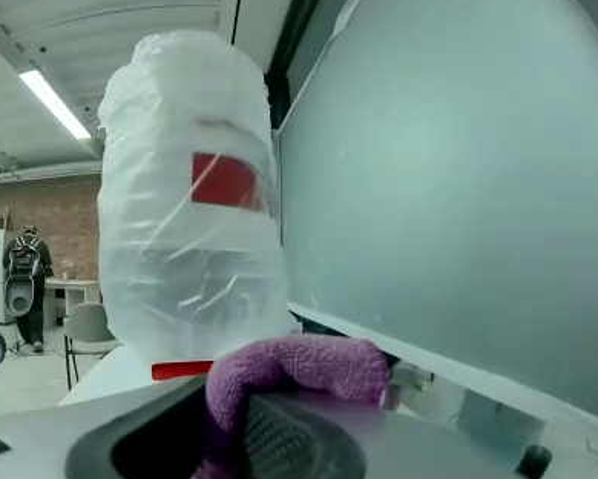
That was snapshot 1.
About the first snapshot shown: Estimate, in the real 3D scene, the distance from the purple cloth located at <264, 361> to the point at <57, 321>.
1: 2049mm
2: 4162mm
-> 2
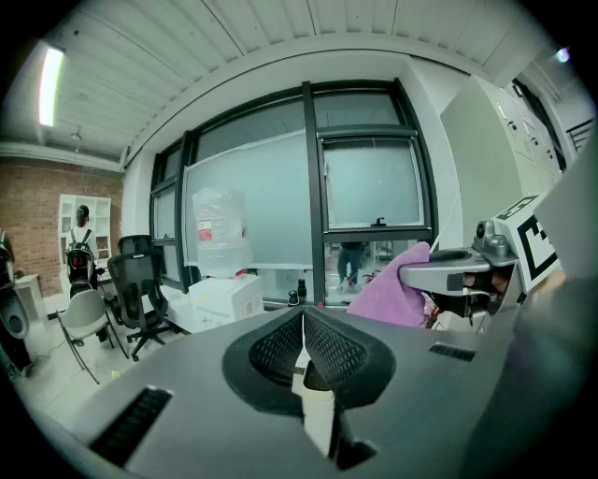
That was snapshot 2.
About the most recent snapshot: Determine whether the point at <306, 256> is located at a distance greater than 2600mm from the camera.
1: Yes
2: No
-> 2
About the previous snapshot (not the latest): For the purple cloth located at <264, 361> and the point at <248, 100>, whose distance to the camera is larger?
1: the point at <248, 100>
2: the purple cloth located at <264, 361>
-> 1
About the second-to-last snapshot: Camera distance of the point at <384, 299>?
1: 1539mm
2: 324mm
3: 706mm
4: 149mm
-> 3
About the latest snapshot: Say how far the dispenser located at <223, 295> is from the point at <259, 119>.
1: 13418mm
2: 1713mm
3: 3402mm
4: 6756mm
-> 2
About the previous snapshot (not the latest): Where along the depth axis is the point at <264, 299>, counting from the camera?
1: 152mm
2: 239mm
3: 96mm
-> 2
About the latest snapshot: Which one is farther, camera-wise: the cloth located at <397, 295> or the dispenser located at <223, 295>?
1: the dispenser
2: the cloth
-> 1
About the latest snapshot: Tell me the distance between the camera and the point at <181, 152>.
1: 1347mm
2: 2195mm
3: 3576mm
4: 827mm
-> 1
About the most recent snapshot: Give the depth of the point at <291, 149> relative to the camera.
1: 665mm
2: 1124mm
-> 2
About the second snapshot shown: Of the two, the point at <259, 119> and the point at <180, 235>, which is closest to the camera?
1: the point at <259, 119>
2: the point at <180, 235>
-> 1
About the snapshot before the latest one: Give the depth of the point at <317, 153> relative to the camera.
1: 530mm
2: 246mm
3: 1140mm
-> 3
